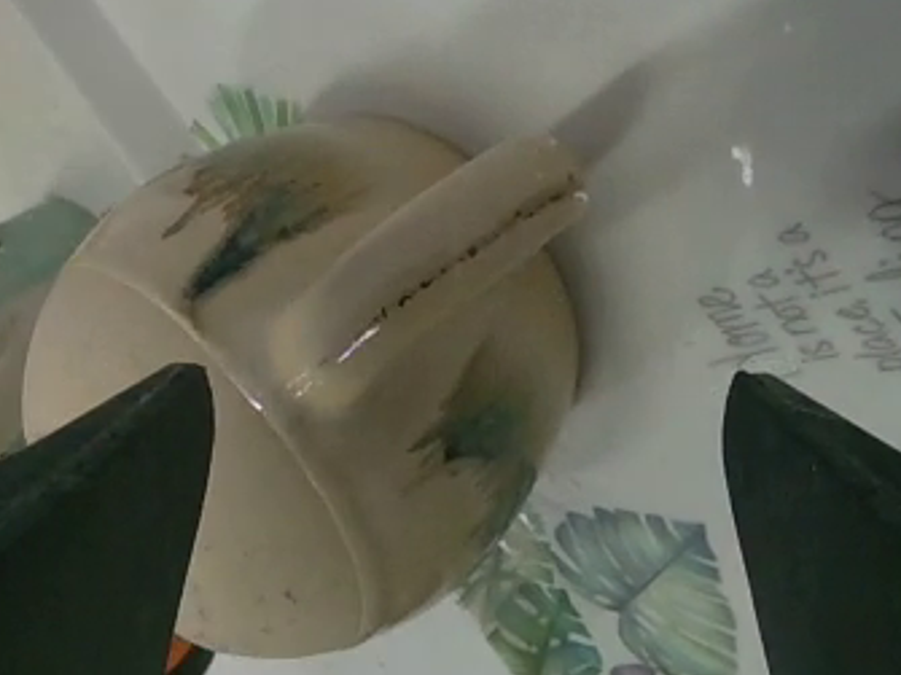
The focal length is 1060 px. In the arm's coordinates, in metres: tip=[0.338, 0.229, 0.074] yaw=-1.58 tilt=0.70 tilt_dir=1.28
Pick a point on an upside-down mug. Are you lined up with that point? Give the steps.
Upside-down mug: pixel (307, 388)
Spot straight below the gripper: (685, 194)
Gap right in the image ≈ -0.027 m
Gap up in the image ≈ -0.013 m
Image right, in the arm's axes = (cos(yaw), sin(yaw)) = (cos(-1.58), sin(-1.58)) = (-0.009, -1.000)
Image up, in the arm's axes = (-sin(yaw), cos(yaw)) = (1.000, -0.009)
Move = gap right × image right + gap up × image up = -0.027 × (-0.009, -1.000) + (-0.013) × (1.000, -0.009) = (-0.013, 0.027) m
Goal = tip + move = (0.338, 0.229) + (-0.013, 0.027) = (0.325, 0.256) m
Distance to move = √((-0.013)² + 0.027²) = 0.030 m
Lined up (within 0.02 m)? 0.030 ≥ 0.02, so no
